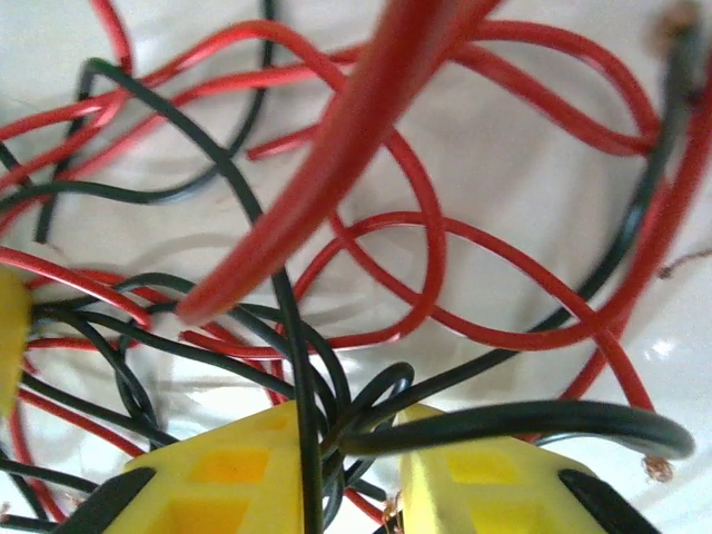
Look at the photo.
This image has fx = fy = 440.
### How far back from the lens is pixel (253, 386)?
Close to 0.122 metres.

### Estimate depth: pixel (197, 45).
0.098 metres or so.

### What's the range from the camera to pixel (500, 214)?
Close to 0.091 metres.

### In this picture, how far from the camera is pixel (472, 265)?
Approximately 0.096 metres.

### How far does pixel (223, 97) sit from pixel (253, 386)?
It's about 0.076 metres.

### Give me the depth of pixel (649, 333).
Estimated at 0.090 metres.

